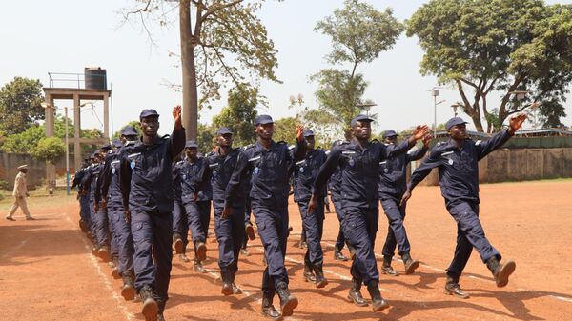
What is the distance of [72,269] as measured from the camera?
953 centimetres

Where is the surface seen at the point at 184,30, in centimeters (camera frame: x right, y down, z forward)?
(-383, -493, 1922)

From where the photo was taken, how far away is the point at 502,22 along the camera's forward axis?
43656mm

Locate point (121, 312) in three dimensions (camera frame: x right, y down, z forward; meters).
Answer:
(-2.05, 1.90, 6.34)

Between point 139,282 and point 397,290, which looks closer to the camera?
point 139,282

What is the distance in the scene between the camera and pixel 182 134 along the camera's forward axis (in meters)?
5.62

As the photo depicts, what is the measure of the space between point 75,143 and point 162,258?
126 ft

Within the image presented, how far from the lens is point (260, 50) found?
20734 mm

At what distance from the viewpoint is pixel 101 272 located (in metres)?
9.10

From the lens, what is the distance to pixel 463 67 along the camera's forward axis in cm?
4347

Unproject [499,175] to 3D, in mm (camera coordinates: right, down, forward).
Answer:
(14880, 1065, 35562)

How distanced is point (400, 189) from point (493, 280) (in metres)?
1.96

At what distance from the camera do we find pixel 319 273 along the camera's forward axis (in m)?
7.48

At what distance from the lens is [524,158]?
36.7 meters

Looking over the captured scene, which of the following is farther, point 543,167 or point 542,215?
point 543,167

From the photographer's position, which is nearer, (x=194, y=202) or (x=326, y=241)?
(x=194, y=202)

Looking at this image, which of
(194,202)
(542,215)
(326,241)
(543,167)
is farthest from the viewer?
(543,167)

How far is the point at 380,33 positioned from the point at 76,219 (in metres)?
30.2

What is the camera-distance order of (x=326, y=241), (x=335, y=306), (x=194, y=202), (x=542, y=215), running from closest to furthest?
(x=335, y=306), (x=194, y=202), (x=326, y=241), (x=542, y=215)

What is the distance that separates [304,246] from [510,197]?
1597 centimetres

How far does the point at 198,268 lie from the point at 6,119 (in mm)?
65755

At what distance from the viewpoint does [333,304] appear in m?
6.50

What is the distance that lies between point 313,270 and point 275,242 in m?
2.40
